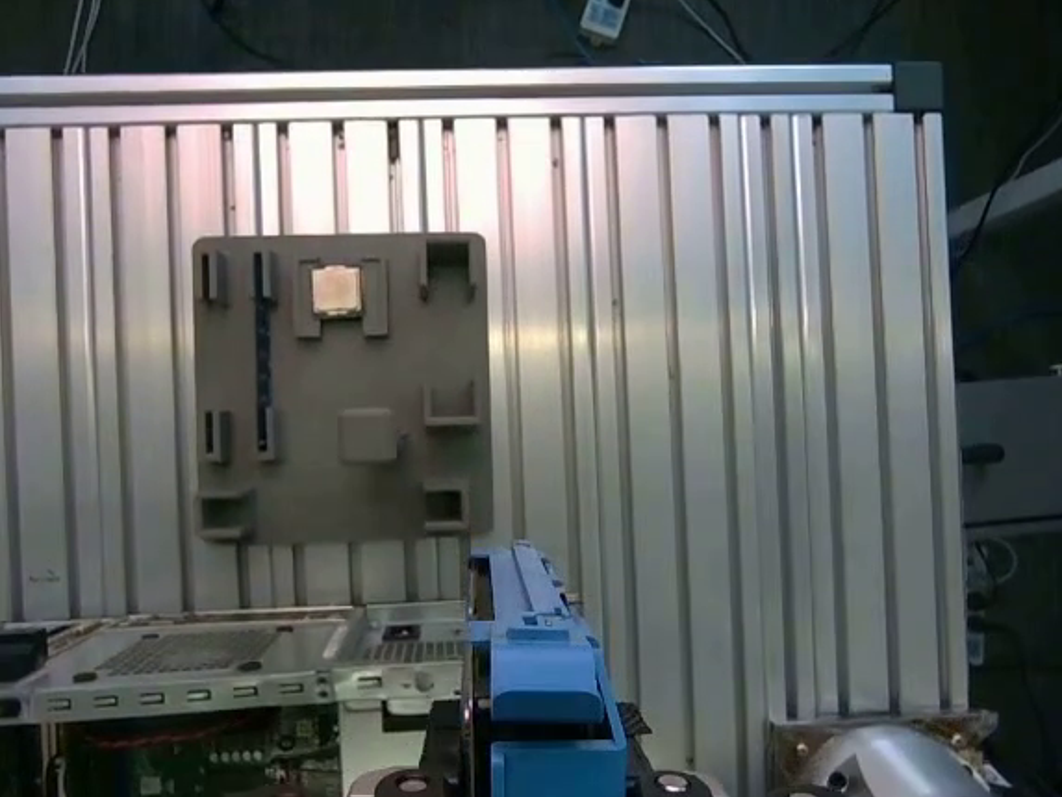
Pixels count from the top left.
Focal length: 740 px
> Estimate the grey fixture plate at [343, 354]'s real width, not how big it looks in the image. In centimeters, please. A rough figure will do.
21 centimeters
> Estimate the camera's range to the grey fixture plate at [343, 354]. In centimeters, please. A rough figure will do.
52 centimeters
